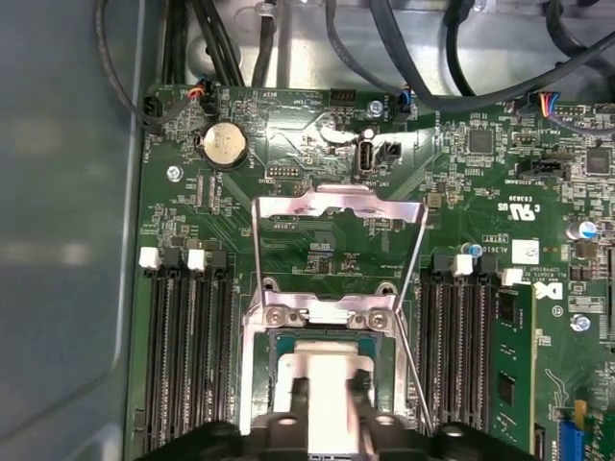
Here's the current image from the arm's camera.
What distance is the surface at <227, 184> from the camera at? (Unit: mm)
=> ~181 mm.
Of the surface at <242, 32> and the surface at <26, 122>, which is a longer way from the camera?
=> The surface at <242, 32>.
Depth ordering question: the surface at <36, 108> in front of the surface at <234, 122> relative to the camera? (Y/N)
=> Y.
